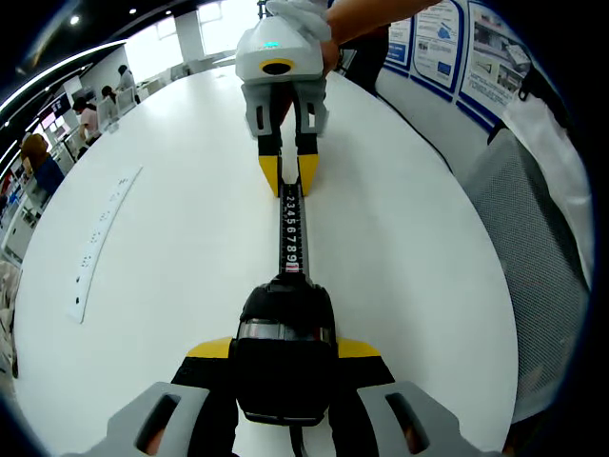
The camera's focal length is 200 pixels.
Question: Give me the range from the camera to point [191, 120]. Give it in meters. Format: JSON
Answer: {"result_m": 0.390}

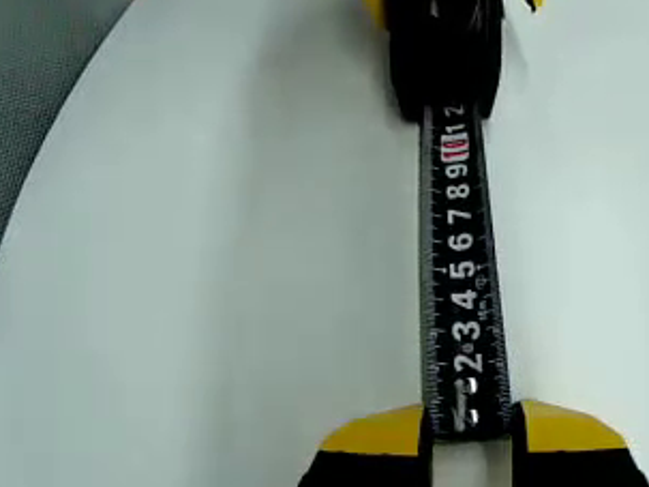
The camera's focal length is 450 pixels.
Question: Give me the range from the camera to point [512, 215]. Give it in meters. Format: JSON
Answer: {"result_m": 0.151}

